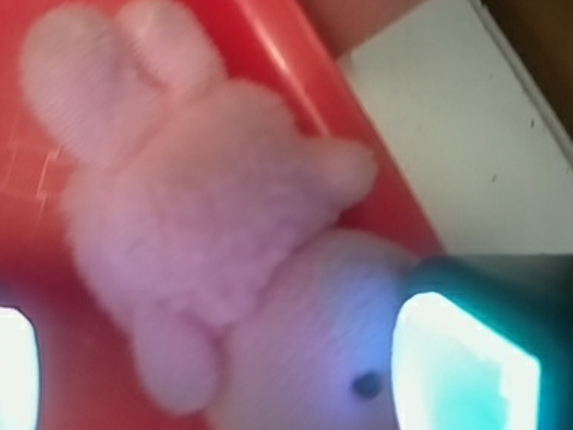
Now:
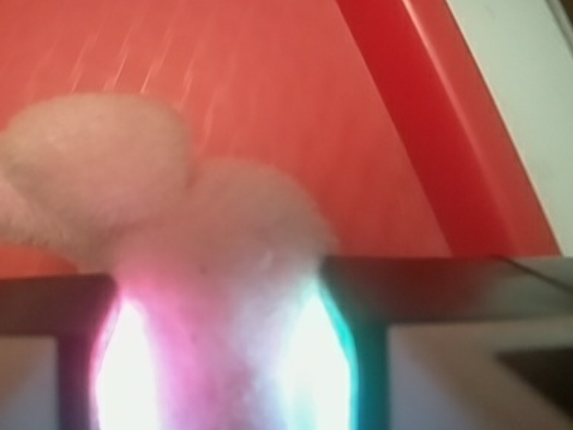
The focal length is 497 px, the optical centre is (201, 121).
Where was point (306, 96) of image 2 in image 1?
hidden
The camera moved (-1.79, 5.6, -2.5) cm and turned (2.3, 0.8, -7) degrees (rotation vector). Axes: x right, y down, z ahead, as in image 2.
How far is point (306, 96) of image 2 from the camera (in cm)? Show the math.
Same point in image 1: hidden, so can't triangulate
Depth ≈ 12.0 cm
